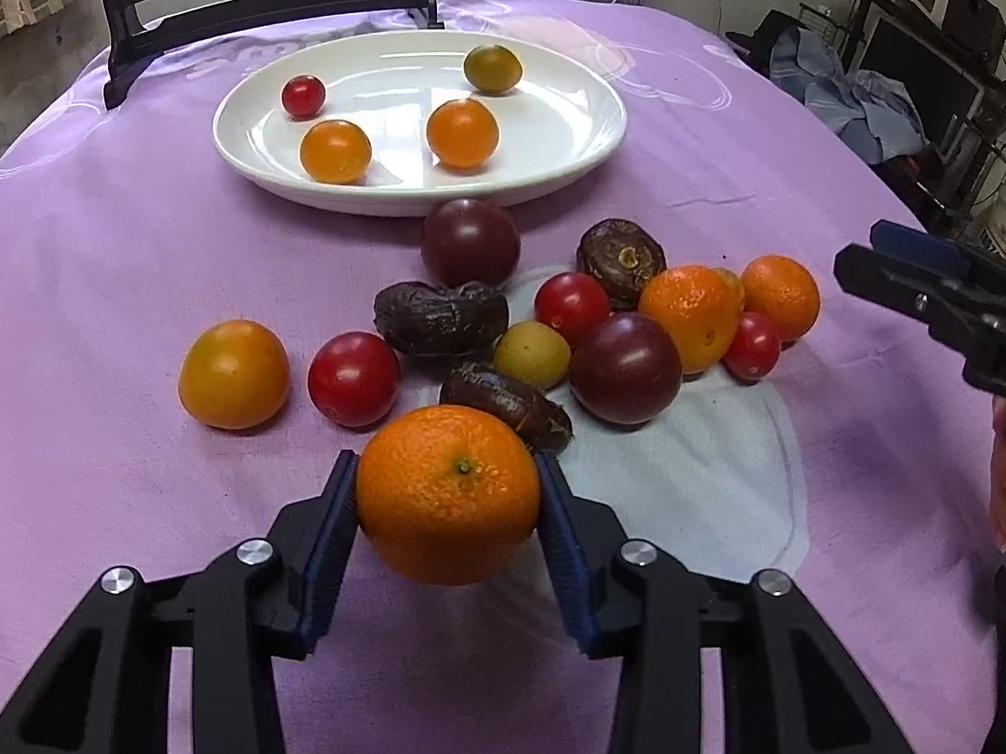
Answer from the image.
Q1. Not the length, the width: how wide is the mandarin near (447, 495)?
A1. 4.2 cm

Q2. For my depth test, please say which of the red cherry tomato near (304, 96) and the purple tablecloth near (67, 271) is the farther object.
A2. The red cherry tomato

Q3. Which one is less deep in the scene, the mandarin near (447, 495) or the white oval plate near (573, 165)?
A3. The mandarin

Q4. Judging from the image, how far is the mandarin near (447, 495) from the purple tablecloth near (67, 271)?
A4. 24.8 cm

